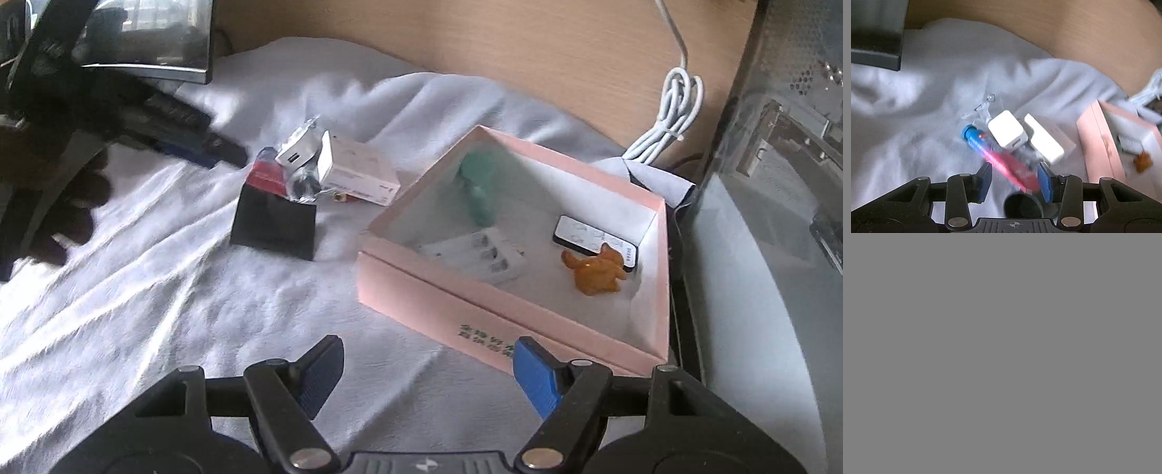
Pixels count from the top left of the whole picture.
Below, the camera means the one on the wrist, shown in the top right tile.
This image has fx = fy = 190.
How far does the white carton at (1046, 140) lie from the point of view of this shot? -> about 23.0 centimeters
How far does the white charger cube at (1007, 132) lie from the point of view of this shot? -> about 22.5 centimeters
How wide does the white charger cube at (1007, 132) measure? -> about 3.5 centimeters
